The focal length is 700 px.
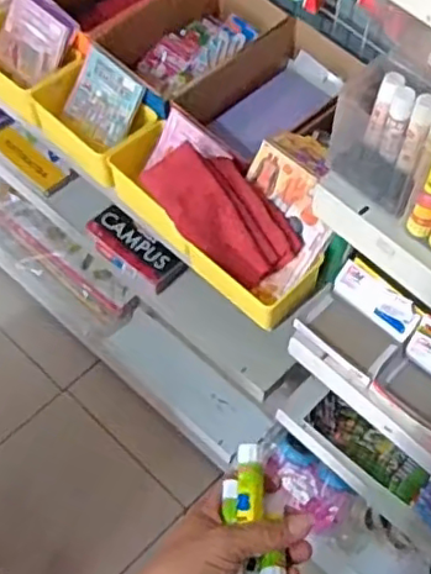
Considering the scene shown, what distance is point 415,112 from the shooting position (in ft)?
1.980

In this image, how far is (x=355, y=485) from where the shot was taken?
1.075m

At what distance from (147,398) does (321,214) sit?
2.948 ft

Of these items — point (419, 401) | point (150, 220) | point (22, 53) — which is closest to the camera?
point (419, 401)

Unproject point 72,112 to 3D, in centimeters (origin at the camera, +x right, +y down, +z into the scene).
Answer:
(-20.0, -24.2, 104.0)

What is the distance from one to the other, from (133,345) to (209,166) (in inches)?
26.80

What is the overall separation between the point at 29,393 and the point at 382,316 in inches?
37.92

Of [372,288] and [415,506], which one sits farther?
[415,506]

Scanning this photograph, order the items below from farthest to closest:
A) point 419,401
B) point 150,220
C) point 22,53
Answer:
point 22,53
point 150,220
point 419,401

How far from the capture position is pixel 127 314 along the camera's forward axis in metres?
1.490

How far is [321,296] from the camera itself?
0.928m

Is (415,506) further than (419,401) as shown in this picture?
Yes

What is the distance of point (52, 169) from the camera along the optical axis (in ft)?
4.343

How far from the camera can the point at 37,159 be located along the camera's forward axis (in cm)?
132.8

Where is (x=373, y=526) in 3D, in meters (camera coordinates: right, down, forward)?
(0.275, 0.418, 1.166)

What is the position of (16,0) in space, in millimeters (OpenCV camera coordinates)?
(-276, -398, 1062)

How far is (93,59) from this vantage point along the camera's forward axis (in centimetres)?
102.1

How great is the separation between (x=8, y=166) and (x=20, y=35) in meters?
0.364

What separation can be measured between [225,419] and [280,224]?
0.636 metres

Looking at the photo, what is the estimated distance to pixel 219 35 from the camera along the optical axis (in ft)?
3.710

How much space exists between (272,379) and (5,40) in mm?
646

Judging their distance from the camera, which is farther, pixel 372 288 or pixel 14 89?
pixel 14 89

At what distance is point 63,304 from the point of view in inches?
60.85
